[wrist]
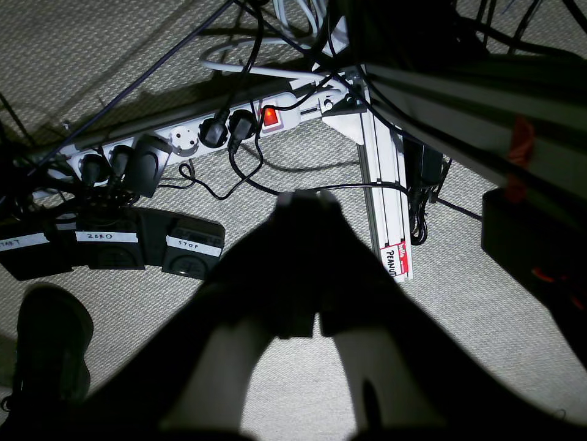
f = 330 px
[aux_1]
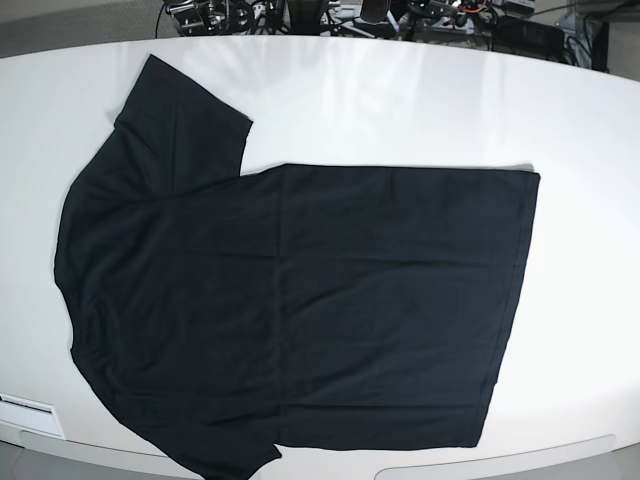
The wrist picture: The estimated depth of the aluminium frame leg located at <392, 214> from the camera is 575 mm.
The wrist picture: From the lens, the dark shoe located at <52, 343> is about 605 mm away.
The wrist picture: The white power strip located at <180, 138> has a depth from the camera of 446 mm.
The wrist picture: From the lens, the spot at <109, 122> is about 511 mm away.
